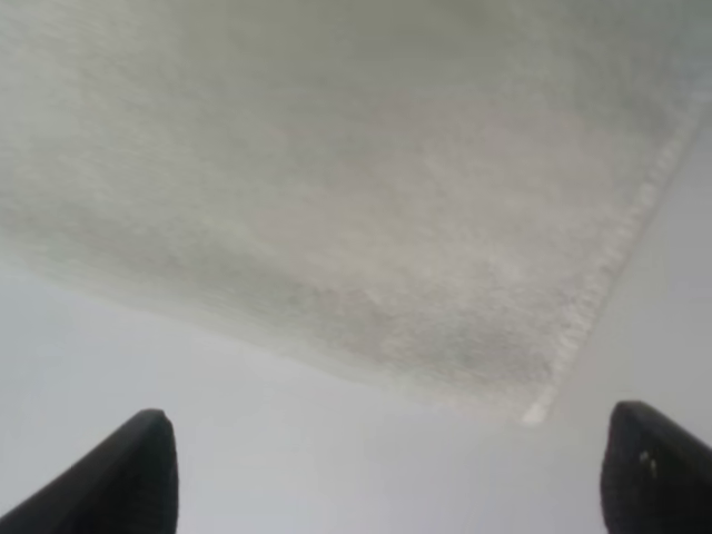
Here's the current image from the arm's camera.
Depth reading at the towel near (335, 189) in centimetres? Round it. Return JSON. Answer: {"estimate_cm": 18}
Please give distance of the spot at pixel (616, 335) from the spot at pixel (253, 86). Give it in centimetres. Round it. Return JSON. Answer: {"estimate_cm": 12}
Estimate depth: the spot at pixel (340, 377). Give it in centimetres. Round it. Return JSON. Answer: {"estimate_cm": 20}
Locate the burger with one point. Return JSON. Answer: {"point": null}
